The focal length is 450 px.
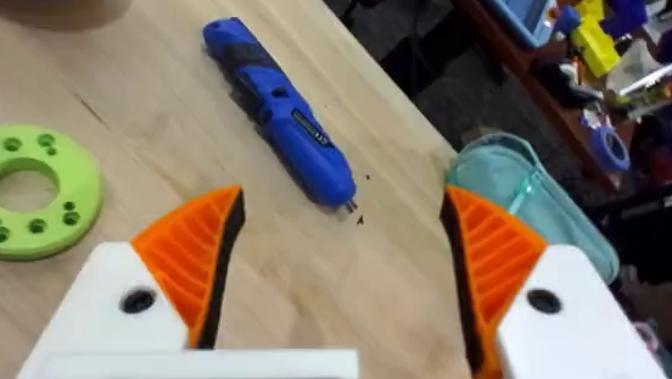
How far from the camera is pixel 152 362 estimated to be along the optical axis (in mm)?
99

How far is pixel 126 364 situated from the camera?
0.099 m

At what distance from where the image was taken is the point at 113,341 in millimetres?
108

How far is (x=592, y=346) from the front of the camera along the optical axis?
11.0cm

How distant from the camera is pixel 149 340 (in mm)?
109

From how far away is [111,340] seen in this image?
10.8 cm

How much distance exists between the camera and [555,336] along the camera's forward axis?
0.113 meters

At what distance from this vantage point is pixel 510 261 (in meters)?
0.145

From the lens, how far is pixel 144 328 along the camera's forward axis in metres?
0.112
